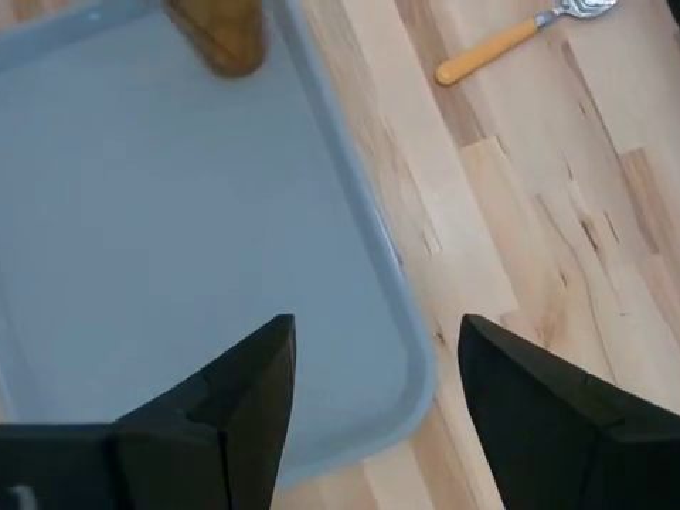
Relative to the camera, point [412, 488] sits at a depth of 15.4 inches.
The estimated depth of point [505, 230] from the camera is 16.0 inches.
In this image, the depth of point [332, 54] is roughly 16.5 inches.
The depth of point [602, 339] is 15.6 inches.
